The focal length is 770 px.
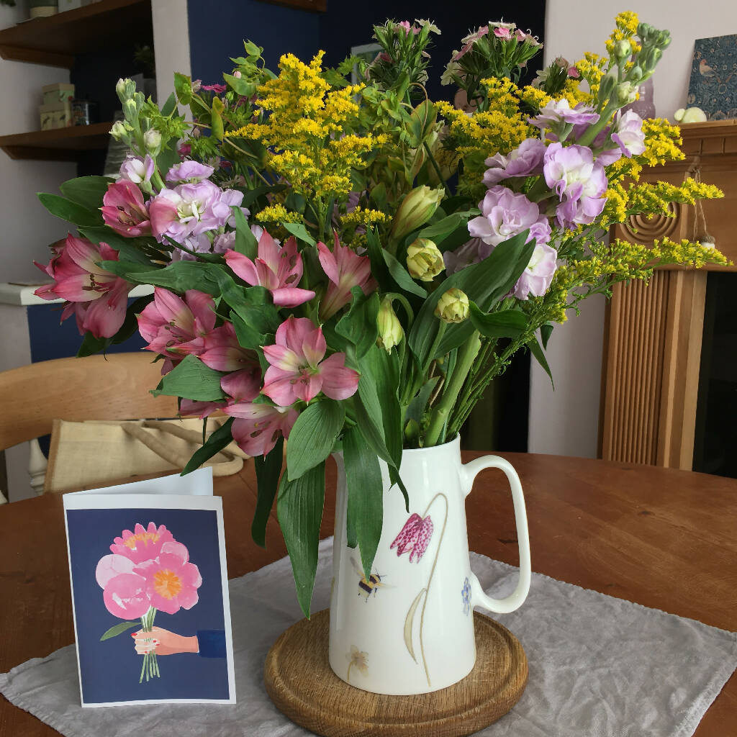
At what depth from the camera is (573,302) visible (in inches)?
22.0

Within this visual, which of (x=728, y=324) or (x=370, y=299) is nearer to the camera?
(x=370, y=299)

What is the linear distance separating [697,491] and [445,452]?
0.62 metres

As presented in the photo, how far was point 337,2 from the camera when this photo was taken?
3.43m

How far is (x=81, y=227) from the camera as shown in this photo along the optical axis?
1.71ft

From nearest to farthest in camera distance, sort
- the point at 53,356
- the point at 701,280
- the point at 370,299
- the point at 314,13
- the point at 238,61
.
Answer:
the point at 370,299, the point at 238,61, the point at 701,280, the point at 53,356, the point at 314,13

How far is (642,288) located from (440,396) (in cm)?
192

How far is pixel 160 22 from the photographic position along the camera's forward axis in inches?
125

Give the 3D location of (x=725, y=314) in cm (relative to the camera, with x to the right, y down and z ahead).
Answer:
(110, -16, 237)

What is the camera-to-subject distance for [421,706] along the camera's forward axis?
0.58m

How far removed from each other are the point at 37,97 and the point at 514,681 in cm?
426

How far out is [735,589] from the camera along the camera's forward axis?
2.58 ft

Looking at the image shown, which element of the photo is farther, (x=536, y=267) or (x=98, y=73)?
(x=98, y=73)

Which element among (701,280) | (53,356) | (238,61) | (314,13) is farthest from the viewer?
(314,13)

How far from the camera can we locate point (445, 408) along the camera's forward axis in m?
0.58

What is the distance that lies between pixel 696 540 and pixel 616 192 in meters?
0.53

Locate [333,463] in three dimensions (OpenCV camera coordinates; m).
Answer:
(-0.05, 0.15, 1.19)

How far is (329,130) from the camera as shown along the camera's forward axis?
19.4 inches

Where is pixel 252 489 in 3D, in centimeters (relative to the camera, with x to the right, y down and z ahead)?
(-16, 17, 106)

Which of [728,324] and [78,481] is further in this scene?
[728,324]

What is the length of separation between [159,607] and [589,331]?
6.80 feet

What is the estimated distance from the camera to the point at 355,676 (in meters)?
0.60

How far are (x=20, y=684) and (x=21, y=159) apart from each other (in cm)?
397
